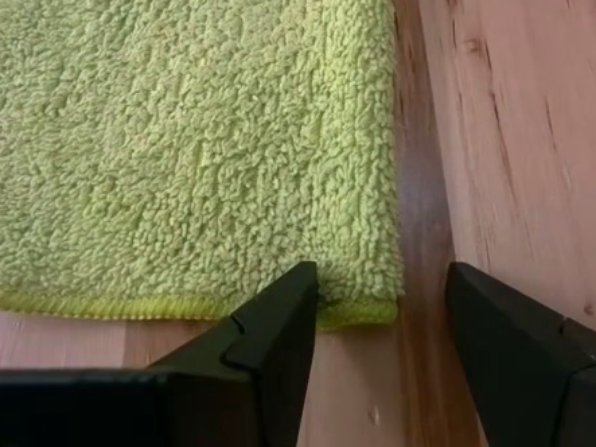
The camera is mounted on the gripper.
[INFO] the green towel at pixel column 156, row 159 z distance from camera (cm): 12.4
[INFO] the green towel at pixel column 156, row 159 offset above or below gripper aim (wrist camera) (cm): up 2.6
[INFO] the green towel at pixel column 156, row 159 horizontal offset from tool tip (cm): left 6.5
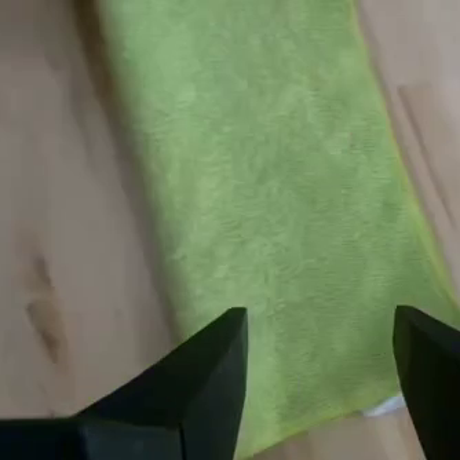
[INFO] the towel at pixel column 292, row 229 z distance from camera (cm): 24.7
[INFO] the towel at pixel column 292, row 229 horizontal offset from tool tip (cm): left 0.6
